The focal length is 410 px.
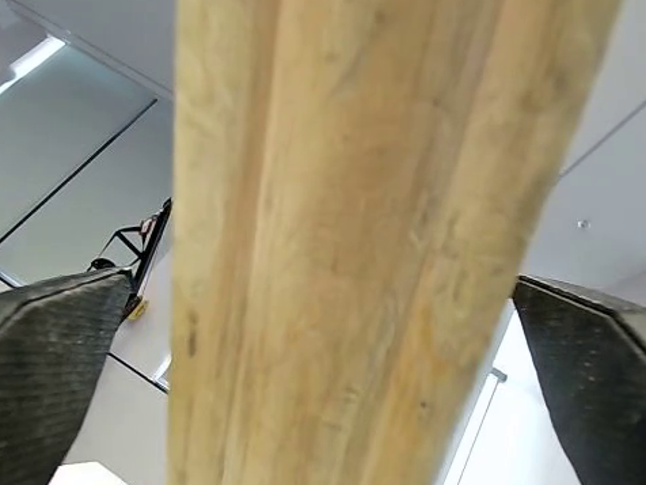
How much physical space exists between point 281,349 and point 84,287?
0.041m

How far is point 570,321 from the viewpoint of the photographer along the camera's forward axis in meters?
0.075

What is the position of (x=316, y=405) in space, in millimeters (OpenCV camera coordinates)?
(-1, 32, 80)

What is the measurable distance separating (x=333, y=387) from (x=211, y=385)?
2.7 cm

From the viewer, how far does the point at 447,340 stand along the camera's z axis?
74mm

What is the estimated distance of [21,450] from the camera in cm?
6.2

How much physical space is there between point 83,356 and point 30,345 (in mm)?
19

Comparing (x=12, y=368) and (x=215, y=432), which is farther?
(x=215, y=432)

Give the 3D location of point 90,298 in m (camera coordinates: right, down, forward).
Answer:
(-0.047, 0.011, 0.085)

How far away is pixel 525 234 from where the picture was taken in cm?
7.1

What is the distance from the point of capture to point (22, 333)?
2.52 inches

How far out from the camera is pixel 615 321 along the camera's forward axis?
6.6cm

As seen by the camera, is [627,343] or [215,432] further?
[215,432]

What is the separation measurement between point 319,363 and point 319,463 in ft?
0.078

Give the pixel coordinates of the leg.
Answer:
[345,234]

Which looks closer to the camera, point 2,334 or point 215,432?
point 2,334

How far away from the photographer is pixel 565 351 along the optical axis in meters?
0.077

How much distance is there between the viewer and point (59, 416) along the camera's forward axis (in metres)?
0.074
